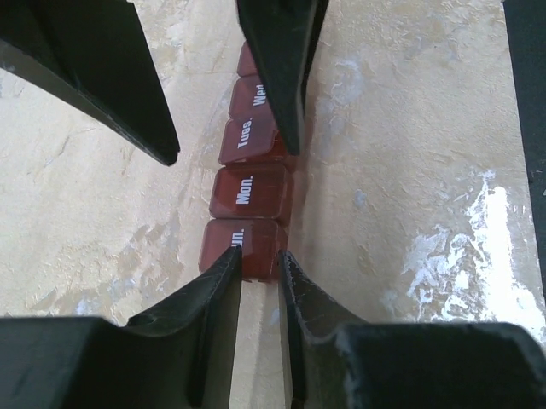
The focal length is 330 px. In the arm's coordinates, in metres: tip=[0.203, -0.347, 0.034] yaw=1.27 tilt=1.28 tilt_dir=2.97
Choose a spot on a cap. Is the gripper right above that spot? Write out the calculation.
Cap: pixel (260, 238)
Where the gripper would land: (260, 262)
Error right in the image ≈ 0.001 m
Error up in the image ≈ 0.010 m
Image right, in the arm's axes = (cos(yaw), sin(yaw)) = (cos(1.27), sin(1.27)) = (0.296, 0.955)
Image up, in the arm's axes = (-sin(yaw), cos(yaw)) = (-0.955, 0.296)
Move = error right × image right + error up × image up = 0.001 × (0.296, 0.955) + 0.010 × (-0.955, 0.296) = (-0.009, 0.004) m
Target = tip + move = (0.203, -0.347) + (-0.009, 0.004) = (0.194, -0.343) m
Distance to move = √((-0.009)² + 0.004²) = 0.010 m
Lined up (within 0.02 m)? 0.010 < 0.02, so yes
